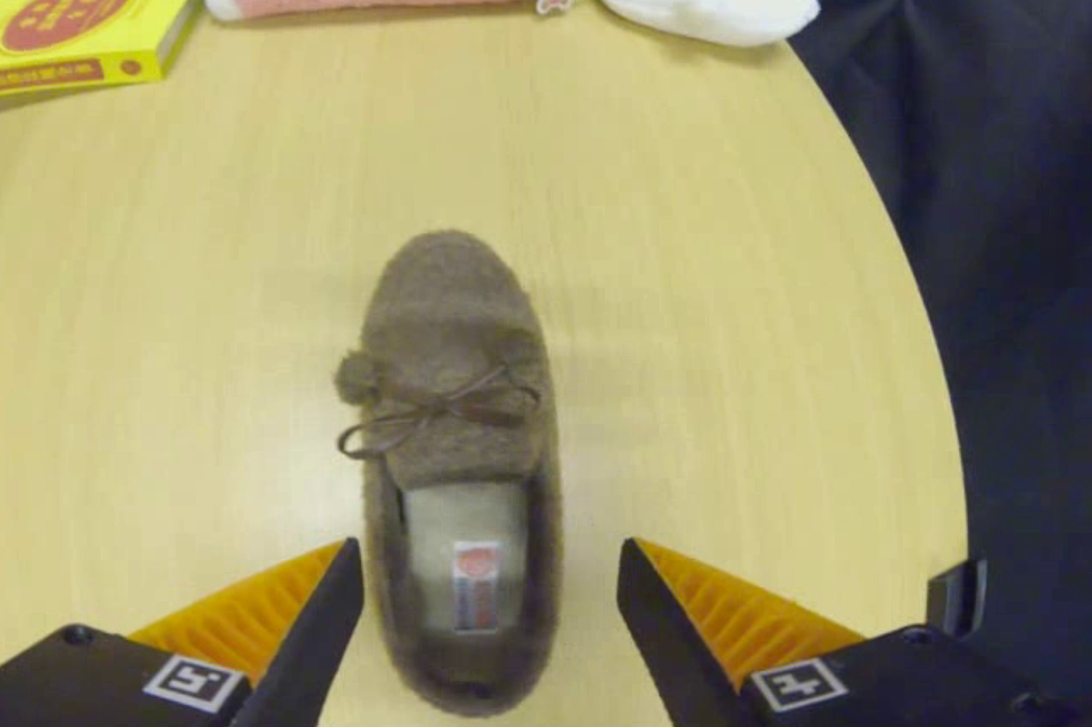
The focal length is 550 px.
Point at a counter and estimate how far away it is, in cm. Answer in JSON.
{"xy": [172, 285], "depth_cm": 27.5}
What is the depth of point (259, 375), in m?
0.26
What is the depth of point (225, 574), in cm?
21.2
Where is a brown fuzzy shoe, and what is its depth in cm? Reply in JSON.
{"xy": [457, 463], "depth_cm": 19.9}
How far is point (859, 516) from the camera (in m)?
0.28
